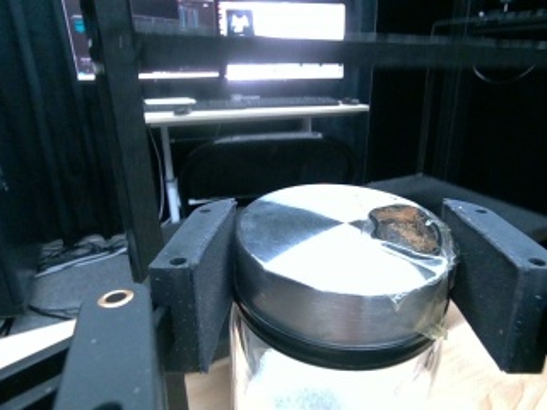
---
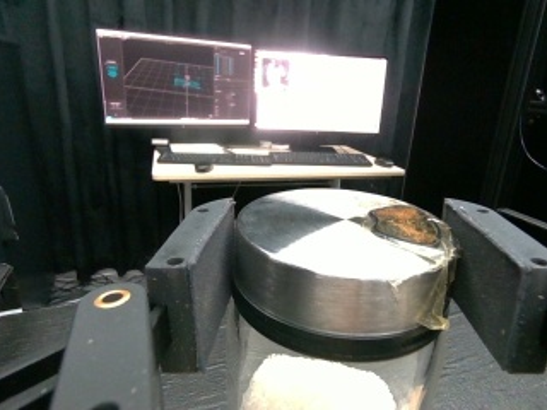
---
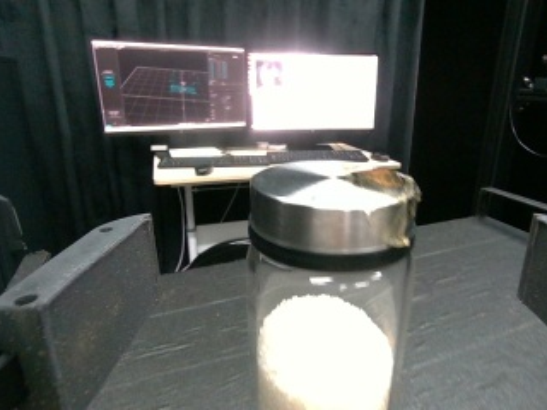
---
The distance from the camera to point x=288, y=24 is 2.1 m.
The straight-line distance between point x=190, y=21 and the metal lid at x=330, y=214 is 2.1 m.
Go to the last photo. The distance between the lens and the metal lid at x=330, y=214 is 0.1 m.
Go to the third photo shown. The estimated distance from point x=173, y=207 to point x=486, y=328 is 2.2 m.
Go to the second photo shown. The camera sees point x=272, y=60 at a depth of 1.9 m.
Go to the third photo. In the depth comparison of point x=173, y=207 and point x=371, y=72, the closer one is point x=371, y=72.
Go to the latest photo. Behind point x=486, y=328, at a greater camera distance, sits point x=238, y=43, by 1.9 m.
